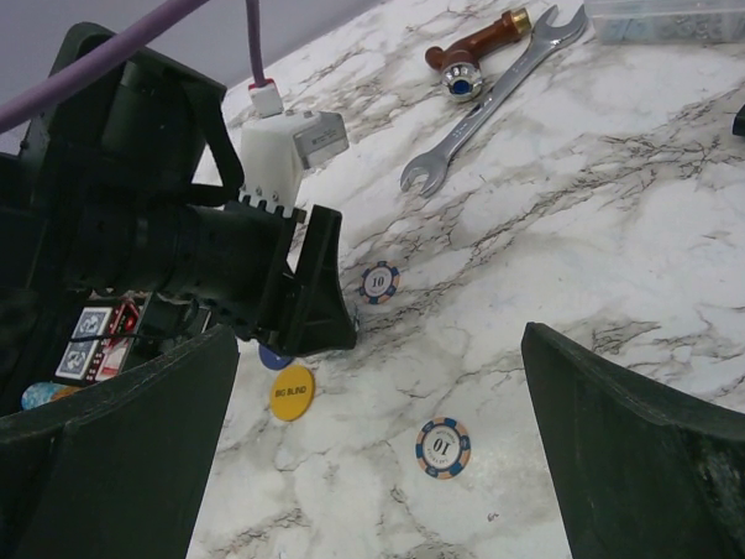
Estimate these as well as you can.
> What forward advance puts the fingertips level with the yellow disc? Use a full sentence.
Ignoring sideways offset, the yellow disc is ahead of the fingertips along the gripper's pointing direction by 11.2 cm.
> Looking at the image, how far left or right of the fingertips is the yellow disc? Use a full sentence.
Lining my fingers up with the yellow disc takes a sideways move of 8.5 cm left.
